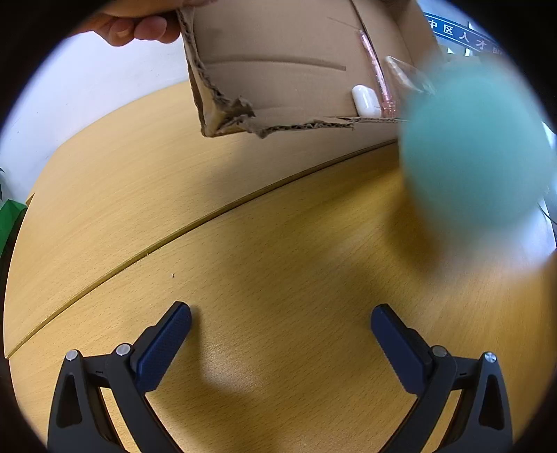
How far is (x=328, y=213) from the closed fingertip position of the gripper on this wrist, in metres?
0.070

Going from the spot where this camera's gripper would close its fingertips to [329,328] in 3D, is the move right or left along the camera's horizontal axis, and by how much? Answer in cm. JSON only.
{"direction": "right", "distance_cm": 2.7}

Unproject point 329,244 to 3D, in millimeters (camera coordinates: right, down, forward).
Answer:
(33, 3, 138)

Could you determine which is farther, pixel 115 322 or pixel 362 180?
pixel 362 180

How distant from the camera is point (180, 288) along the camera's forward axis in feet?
0.388

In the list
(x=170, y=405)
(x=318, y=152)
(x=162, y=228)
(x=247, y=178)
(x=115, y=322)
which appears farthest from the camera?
(x=318, y=152)

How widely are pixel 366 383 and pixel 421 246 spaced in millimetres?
107

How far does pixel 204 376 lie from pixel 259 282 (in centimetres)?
6.2

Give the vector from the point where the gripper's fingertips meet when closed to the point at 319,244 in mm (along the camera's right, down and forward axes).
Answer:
(26, -32, 8)

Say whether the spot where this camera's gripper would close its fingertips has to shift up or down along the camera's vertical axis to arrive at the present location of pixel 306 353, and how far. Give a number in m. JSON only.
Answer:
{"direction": "down", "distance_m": 0.023}

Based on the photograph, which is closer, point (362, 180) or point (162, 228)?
point (162, 228)

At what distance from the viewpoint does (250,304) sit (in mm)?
114

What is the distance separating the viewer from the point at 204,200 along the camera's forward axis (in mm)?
158

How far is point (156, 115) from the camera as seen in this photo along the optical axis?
302mm

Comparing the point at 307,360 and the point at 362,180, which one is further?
the point at 362,180

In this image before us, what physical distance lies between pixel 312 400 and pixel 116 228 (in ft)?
0.611

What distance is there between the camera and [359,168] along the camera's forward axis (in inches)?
7.57

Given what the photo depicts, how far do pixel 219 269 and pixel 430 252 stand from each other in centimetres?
15.3

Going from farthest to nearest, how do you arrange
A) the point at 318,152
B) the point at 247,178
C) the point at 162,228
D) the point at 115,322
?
1. the point at 318,152
2. the point at 247,178
3. the point at 162,228
4. the point at 115,322

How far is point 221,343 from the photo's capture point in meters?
0.101

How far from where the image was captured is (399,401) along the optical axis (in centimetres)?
7.7

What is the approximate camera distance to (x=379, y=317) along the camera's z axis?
9.4 centimetres

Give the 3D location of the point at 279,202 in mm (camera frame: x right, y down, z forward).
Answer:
(0, -28, 160)

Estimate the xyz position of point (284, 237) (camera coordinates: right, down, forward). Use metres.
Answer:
(0.003, -0.001, 0.141)

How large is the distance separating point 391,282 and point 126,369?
146 mm

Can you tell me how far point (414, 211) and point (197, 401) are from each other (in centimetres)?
20.8

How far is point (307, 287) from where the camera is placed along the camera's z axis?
0.121m
